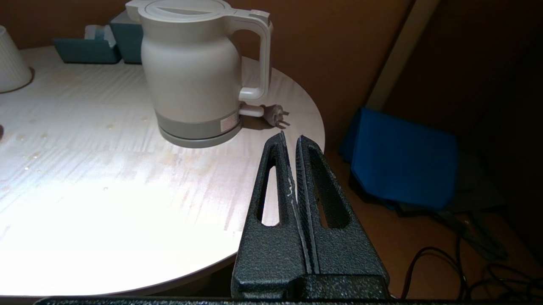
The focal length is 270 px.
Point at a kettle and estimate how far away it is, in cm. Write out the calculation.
Location: (194, 71)
Edge pixels: (146, 79), (270, 47)
Size in the image = √((270 - 146)² + (79 - 47)²) = 128 px
Real size ≈ 17.6 cm
Distance from the camera = focal length · real size / size in the image = 270 · 17.6 / 128 = 37.1 cm
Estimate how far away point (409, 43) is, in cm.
69.2
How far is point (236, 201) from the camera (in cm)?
35.2
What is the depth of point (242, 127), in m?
0.459
